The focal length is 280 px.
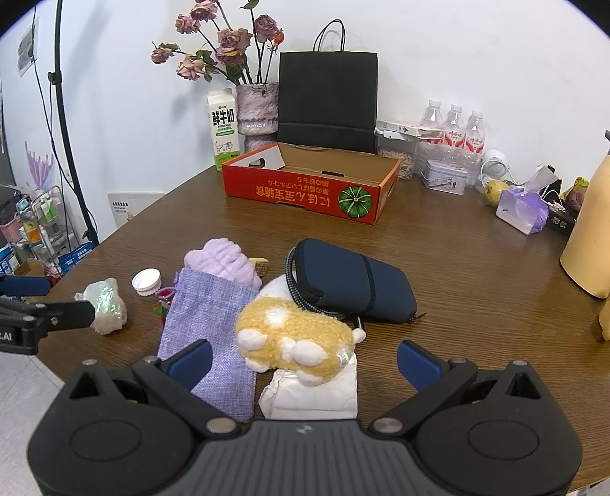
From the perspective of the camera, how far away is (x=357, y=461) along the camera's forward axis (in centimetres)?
4.5

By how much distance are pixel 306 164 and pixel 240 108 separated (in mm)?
239

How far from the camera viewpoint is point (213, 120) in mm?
638

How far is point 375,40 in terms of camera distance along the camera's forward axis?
0.54 meters

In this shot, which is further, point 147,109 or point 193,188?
point 147,109

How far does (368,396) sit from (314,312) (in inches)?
3.53

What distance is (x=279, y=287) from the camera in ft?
0.89

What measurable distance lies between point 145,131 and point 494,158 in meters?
1.19

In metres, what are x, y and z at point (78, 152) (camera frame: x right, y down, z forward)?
(-1.170, -0.632, 1.003)

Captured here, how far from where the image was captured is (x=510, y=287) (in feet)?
1.12

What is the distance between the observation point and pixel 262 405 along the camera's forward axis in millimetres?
214

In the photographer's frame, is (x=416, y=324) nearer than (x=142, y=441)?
No

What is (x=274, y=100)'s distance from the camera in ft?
2.09

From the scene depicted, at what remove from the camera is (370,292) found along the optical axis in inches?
10.24

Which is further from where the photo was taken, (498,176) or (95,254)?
(498,176)

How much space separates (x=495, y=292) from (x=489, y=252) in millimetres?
112

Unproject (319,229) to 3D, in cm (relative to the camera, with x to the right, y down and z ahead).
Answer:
(2.2, -7.3, 45.3)
